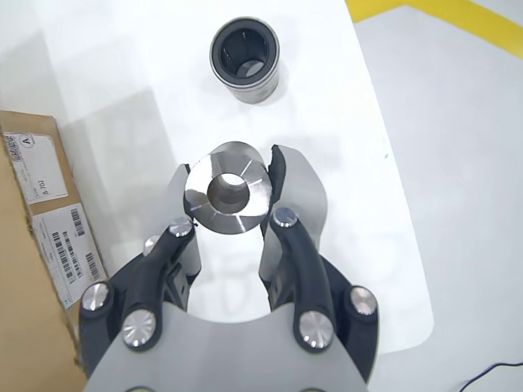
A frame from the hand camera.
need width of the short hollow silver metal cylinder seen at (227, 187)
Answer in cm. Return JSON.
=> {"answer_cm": 3.6}
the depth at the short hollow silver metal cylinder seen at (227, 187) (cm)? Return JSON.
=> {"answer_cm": 10.5}
